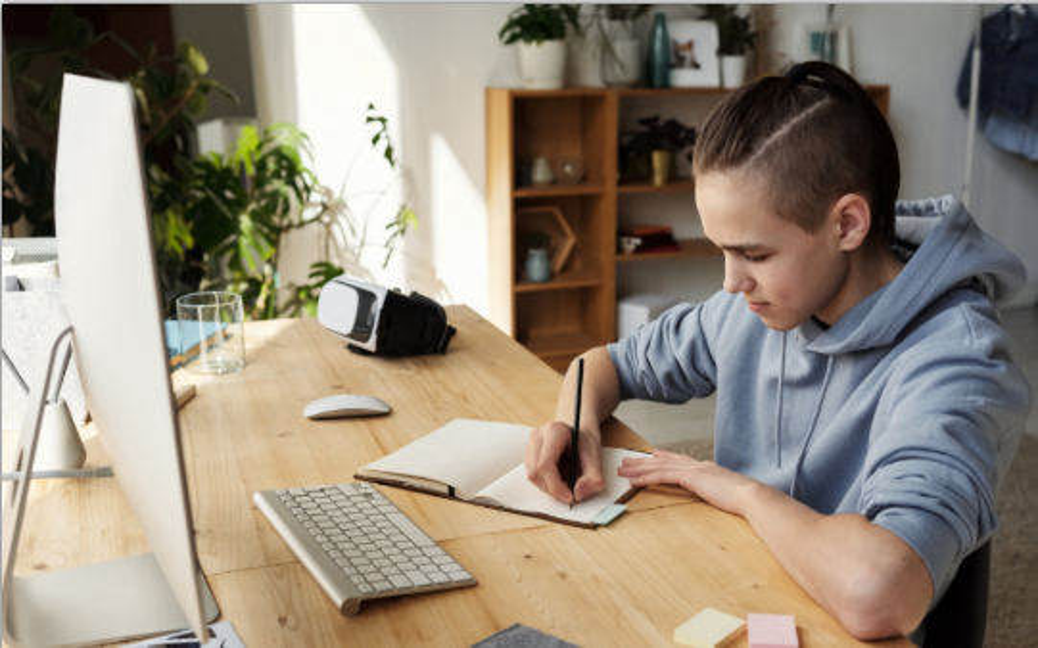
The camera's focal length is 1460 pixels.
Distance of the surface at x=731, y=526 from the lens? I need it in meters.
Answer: 1.48 m.
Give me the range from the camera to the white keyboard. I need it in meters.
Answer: 1.44 m.
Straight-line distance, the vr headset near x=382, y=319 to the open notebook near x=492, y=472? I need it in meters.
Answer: 0.52 m.
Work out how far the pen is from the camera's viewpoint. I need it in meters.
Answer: 1.56 m.
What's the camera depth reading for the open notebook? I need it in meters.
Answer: 1.61 m.
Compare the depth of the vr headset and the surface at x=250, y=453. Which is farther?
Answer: The vr headset.
